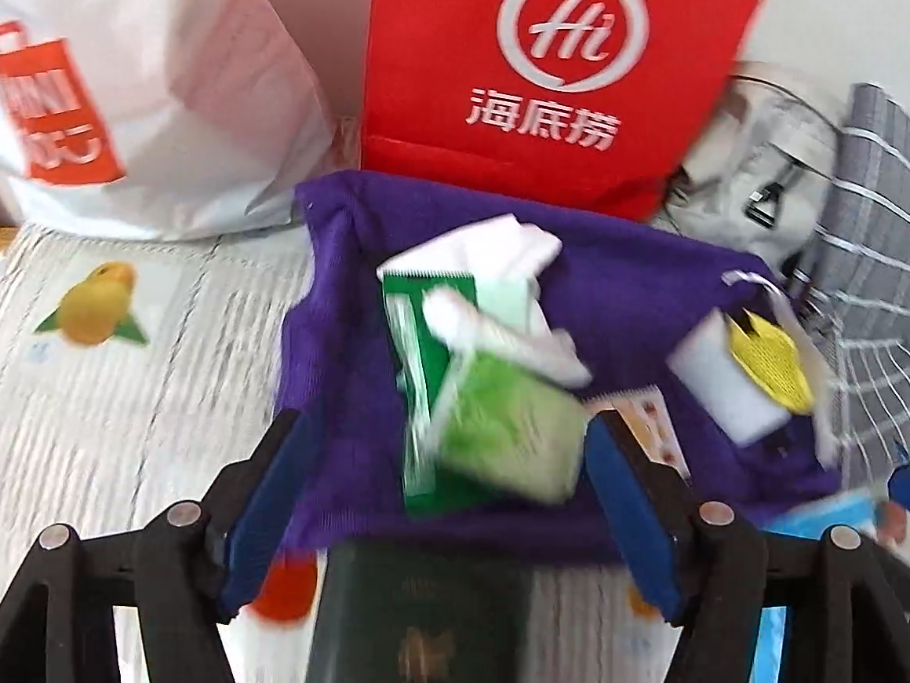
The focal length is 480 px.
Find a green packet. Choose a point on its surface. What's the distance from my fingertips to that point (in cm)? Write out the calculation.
Where the fingertips would meet: at (449, 418), depth ≈ 13.1 cm
Green packet: at (503, 425), depth ≈ 20.9 cm
Forward = object depth - fingertip depth = 20.9 - 13.1 = 7.8 cm
Right of the fingertips ≈ 2.4 cm
Down from the fingertips ≈ 2.5 cm
Straight-line distance = √(forward² + right² + down²) = √(7.8² + 2.4² + 2.5²) = 8.5 cm
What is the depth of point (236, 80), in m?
0.21
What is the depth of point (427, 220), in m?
0.31
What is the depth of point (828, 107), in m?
0.27
